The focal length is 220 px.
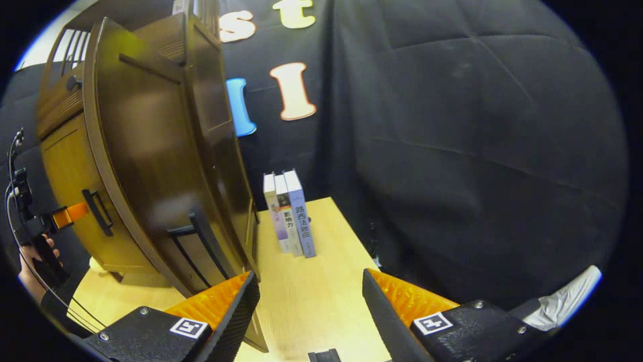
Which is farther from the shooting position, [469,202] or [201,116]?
[469,202]

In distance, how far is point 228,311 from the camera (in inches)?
3.31

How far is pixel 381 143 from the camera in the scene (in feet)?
2.688

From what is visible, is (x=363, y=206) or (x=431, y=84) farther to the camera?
(x=363, y=206)

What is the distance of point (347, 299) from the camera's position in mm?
434

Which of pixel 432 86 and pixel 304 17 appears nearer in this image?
pixel 432 86

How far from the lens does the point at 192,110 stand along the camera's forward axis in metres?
0.305

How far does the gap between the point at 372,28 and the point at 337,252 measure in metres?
0.973

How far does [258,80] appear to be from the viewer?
0.862m

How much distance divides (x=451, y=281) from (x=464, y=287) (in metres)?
0.065

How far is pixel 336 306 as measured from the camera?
417mm

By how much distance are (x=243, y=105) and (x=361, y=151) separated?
58.1 cm

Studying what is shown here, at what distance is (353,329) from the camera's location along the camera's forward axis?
0.349m

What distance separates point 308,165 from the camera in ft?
3.391

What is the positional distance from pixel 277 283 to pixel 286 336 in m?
0.176

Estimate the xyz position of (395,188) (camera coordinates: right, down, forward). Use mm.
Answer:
(286, 34, 795)

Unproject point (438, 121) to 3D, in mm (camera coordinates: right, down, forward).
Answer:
(363, -203, 565)

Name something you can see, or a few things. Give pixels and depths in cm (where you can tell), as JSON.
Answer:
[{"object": "small dark bracket", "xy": [325, 361]}, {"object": "light wooden tabletop", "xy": [316, 308], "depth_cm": 41.9}]
